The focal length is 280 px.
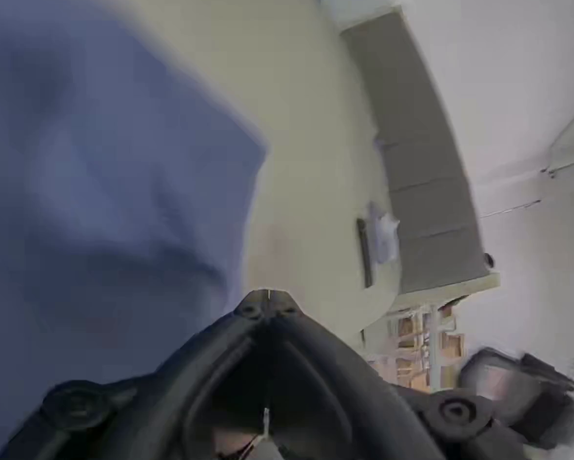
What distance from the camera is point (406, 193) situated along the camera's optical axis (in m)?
0.824

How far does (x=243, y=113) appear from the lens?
8.69 inches

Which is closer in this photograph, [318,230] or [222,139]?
[222,139]

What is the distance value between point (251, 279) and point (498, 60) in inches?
81.55

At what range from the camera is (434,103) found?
31.81 inches

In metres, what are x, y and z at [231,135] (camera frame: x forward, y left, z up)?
(0.203, 0.043, 0.073)

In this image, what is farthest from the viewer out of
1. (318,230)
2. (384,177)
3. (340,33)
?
(340,33)

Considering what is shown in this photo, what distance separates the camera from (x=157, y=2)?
5.10 inches

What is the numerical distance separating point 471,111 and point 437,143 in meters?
1.458

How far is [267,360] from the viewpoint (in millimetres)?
87

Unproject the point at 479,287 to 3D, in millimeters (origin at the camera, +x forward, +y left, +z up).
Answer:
(697, -567, -195)

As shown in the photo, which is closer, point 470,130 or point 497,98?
point 497,98

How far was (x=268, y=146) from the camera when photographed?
10.08 inches

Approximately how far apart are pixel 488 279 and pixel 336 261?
2.007 feet

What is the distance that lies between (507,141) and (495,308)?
7.614ft

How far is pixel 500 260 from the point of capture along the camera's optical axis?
127.30 inches

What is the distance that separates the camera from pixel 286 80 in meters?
0.319

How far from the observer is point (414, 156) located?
0.824m

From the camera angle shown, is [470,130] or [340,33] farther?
[470,130]

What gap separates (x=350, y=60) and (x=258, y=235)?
1.003m

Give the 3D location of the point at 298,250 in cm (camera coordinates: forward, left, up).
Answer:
(29.1, -1.2, -2.1)

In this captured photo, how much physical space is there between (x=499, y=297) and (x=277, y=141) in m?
4.241

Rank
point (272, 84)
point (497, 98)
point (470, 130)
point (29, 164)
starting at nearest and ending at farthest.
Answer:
point (29, 164), point (272, 84), point (497, 98), point (470, 130)
